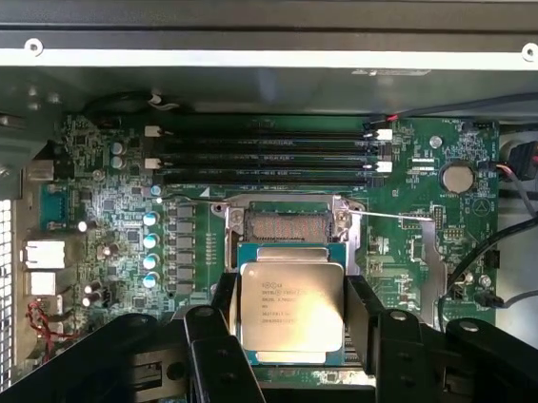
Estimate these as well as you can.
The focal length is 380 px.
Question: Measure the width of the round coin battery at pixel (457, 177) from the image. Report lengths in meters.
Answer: 0.023 meters

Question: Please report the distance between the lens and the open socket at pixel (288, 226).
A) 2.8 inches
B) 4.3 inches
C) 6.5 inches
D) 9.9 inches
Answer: D) 9.9 inches

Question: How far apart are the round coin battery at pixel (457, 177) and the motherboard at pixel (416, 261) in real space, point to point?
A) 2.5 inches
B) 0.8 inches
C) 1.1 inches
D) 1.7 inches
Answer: A) 2.5 inches

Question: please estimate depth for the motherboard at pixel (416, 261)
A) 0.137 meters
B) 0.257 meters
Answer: B) 0.257 meters

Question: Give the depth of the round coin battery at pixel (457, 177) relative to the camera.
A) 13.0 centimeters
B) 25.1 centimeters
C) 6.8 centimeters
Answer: B) 25.1 centimeters

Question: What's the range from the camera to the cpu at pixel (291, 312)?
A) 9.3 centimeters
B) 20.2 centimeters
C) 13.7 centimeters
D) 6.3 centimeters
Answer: C) 13.7 centimeters

